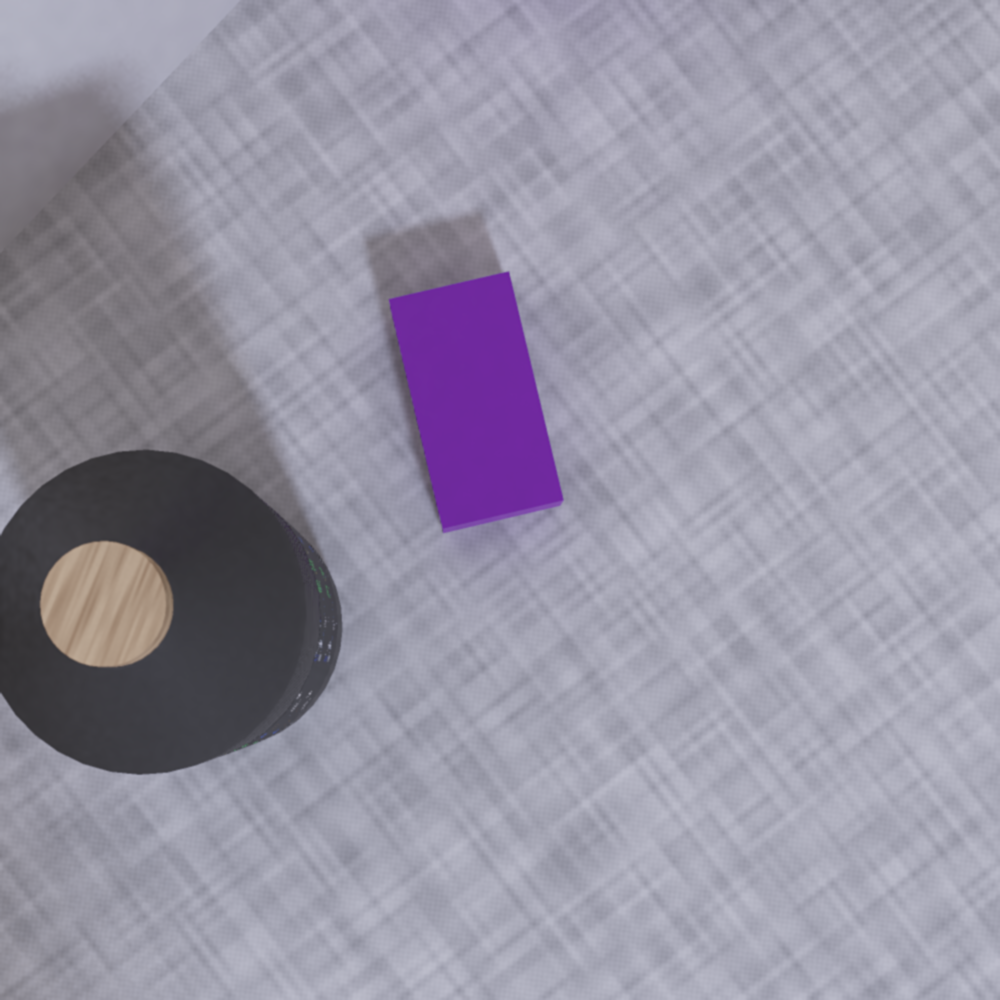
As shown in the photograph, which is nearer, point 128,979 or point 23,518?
point 23,518

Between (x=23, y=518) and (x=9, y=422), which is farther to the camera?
(x=9, y=422)

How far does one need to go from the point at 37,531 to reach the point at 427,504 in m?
0.27

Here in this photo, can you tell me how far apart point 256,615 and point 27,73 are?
22.5cm

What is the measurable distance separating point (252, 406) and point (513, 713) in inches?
5.77

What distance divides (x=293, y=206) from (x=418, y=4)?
0.289 feet

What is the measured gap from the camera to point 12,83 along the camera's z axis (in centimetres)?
78.9

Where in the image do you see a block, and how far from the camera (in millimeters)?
(476, 402), 894 millimeters

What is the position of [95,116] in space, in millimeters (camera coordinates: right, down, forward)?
(-142, -135, 892)

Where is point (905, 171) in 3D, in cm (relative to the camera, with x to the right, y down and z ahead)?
(14.9, -12.1, 93.4)

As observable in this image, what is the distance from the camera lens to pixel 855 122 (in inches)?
36.79

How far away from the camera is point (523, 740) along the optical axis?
3.008ft

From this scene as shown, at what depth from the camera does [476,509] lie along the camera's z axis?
0.89m

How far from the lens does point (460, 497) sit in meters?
0.89

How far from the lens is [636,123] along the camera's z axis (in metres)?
0.93

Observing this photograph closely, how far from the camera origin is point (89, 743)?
67.0cm

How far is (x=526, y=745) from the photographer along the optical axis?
917mm
